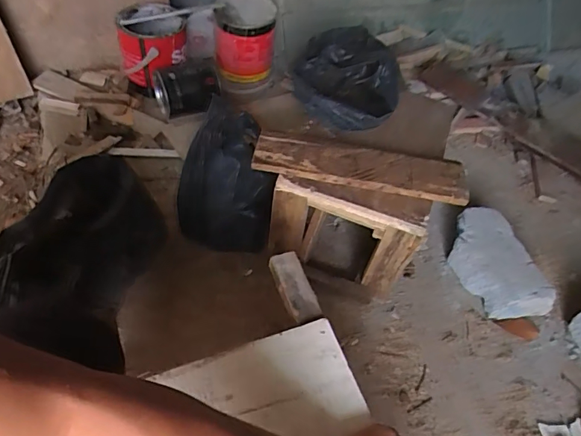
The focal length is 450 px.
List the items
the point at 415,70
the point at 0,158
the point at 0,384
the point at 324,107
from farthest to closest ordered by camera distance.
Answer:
the point at 415,70, the point at 0,158, the point at 324,107, the point at 0,384

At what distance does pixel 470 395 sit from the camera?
2.312ft

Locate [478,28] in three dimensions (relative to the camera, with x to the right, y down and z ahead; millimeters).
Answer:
(551, -557, 1320)

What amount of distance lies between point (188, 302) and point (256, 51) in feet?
2.154

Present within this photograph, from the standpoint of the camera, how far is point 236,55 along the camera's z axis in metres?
1.111

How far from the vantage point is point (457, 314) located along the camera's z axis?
2.610 feet

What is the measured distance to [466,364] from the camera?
0.738 m

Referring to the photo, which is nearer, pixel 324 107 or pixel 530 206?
pixel 324 107

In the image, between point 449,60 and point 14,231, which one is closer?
point 14,231

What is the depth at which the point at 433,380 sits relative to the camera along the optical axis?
0.715 m

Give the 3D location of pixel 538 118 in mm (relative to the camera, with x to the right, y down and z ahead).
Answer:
(625, -251, 1135)

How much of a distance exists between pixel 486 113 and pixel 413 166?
0.585 meters

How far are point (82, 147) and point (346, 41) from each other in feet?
1.923

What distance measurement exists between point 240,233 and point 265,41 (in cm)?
52.7

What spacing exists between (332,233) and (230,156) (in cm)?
26.5

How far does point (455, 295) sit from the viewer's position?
818 millimetres

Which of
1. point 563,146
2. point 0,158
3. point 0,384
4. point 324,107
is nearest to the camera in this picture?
point 0,384

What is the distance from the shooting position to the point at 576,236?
0.956 m

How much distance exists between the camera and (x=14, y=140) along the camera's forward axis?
3.235 ft

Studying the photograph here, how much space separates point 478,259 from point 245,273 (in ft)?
1.360

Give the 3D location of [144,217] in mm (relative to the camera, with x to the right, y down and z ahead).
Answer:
(-241, -1, 746)

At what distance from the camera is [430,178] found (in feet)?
2.177

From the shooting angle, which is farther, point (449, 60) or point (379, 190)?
point (449, 60)
